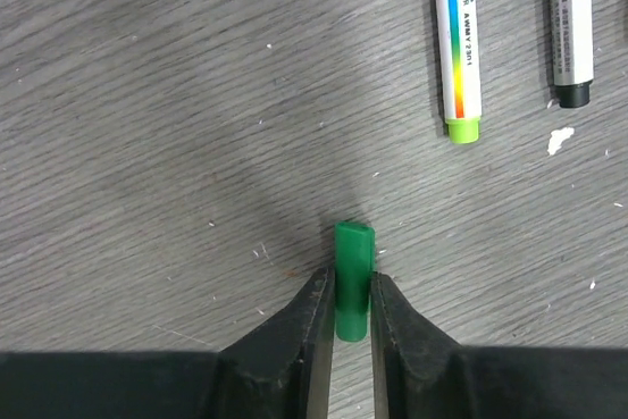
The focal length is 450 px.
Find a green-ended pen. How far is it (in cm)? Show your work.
Pixel: (453, 91)
Edge pixels: (440, 49), (477, 47)
Size in the image = sqrt((477 - 440)^2 + (49 - 47)^2) = 37 px
True size: about 1.0 cm
Depth = focal length * true size / size in the image = 450 * 1.0 / 37 = 12.2 cm
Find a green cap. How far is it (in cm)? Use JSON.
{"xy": [463, 131], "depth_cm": 13.2}
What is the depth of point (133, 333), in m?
0.148
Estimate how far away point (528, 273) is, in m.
0.165
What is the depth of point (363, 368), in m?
0.169
